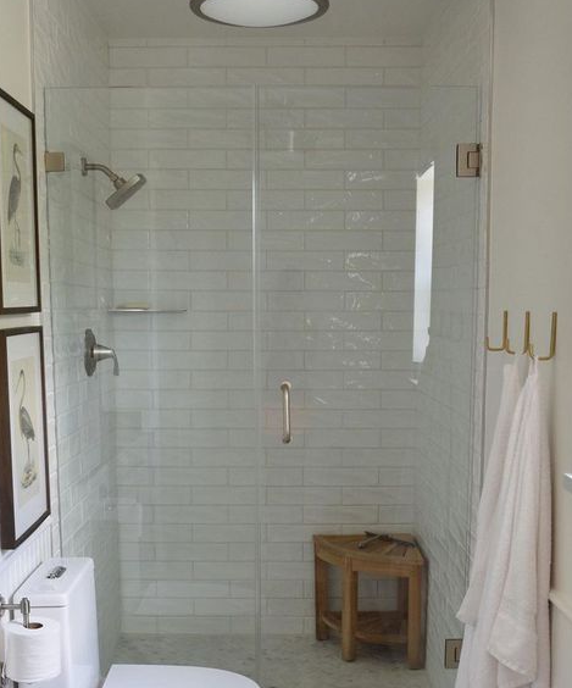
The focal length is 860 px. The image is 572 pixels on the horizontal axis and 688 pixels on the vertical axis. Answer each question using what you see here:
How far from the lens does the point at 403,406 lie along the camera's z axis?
9.73 feet

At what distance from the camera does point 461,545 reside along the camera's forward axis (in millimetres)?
2813

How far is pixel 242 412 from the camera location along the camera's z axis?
9.73 ft

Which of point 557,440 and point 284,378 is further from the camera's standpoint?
point 284,378

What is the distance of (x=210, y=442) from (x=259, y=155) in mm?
978

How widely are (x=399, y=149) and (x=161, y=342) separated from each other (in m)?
1.02

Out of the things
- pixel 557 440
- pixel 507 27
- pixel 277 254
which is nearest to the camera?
pixel 557 440

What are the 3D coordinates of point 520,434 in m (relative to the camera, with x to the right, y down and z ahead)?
(0.56, 0.22, 2.06)

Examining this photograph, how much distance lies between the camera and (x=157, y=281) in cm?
294

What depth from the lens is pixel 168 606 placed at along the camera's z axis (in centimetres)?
299

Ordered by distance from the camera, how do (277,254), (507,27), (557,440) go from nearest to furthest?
1. (557,440)
2. (507,27)
3. (277,254)

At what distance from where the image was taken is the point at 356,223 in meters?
2.92

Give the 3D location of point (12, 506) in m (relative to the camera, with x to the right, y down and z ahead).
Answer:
(-0.71, 0.42, 2.21)

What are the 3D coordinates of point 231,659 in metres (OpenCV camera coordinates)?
(-0.19, 1.11, 2.96)

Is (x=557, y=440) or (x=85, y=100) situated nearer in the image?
(x=557, y=440)

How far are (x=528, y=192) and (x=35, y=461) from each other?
1.55 metres

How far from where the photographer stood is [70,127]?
9.18ft

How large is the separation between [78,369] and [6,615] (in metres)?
0.94

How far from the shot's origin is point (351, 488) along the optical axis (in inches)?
118

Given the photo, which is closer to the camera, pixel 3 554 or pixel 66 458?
pixel 3 554

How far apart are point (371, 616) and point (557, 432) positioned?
51.4 inches

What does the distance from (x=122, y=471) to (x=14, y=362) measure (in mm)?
830

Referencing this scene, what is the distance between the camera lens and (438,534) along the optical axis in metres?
2.91
